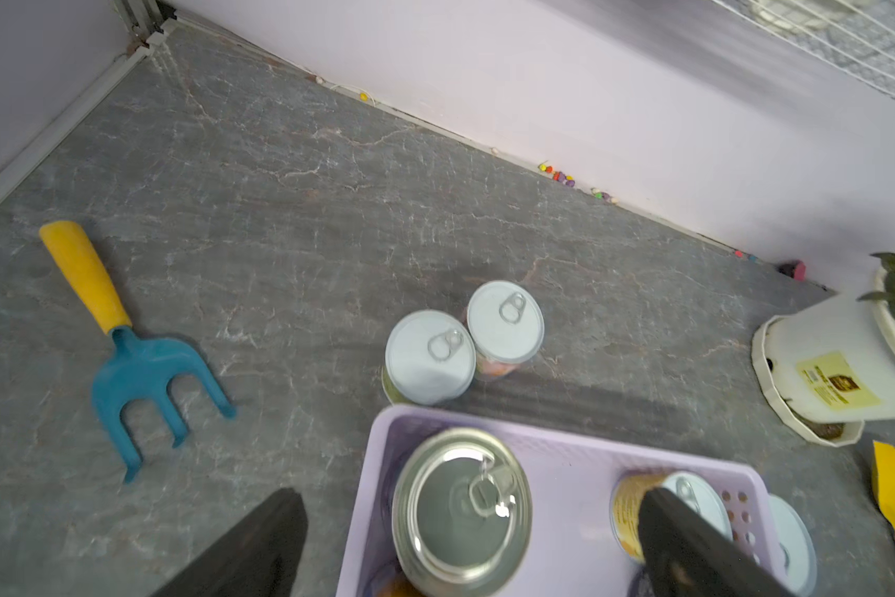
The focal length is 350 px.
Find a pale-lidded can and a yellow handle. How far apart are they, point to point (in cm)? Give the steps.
Pale-lidded can: pixel (463, 493), depth ≈ 20.8 cm
Yellow handle: pixel (65, 240), depth ≈ 28.5 cm
Offset in the image plane ≈ 35.8 cm
Depth offset = 28.5 - 20.8 = 7.7 cm
Distance = √(offset in the image plane² + depth offset²) = √(35.8² + 7.7²) = 36.6 cm
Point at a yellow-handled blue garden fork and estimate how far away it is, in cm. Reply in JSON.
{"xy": [135, 375], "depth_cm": 27.4}
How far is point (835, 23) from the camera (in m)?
0.223
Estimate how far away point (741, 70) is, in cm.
38.7
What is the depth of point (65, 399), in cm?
26.4
